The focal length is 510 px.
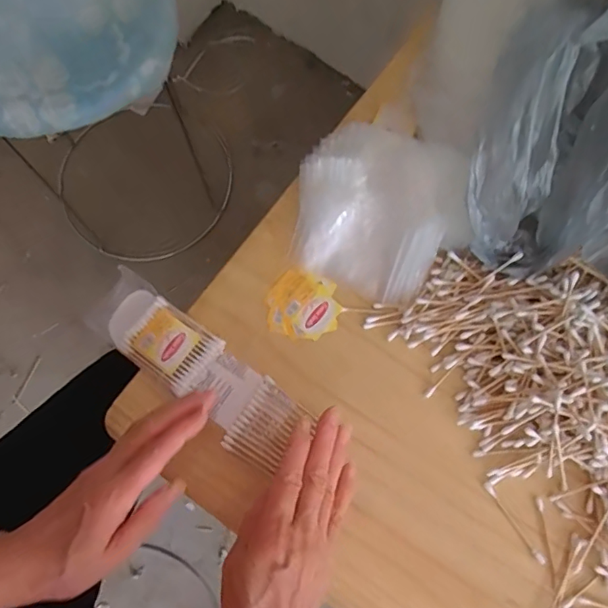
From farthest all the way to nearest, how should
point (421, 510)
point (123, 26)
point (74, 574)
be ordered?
point (123, 26) → point (421, 510) → point (74, 574)

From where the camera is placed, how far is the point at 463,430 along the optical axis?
0.424 meters

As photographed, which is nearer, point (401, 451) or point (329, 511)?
point (329, 511)

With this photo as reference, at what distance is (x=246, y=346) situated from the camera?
44.6 cm

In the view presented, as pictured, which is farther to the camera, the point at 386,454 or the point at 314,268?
the point at 314,268

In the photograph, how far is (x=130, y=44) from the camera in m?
0.601

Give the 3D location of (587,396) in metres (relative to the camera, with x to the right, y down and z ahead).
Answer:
(0.223, 0.073, 0.403)

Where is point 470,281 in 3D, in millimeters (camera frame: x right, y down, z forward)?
(146, -20, 449)

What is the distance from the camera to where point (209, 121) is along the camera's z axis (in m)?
1.022

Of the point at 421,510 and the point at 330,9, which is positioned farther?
the point at 330,9

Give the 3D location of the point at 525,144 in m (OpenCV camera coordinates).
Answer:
(0.149, -0.107, 0.344)

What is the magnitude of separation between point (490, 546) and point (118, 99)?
0.604m

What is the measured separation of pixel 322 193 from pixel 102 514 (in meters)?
0.300

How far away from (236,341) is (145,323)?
0.078 metres

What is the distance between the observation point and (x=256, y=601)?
321 mm

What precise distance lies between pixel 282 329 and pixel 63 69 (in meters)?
0.424

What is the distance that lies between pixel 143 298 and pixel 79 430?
7.44 inches

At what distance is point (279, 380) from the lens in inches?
17.19

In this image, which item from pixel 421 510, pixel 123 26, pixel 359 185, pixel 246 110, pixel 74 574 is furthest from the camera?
pixel 246 110

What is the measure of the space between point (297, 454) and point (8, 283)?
0.806 meters

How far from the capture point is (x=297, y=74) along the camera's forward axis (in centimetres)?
104.6

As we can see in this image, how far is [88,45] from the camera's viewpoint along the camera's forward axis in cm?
59.9

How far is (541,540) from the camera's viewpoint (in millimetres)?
403
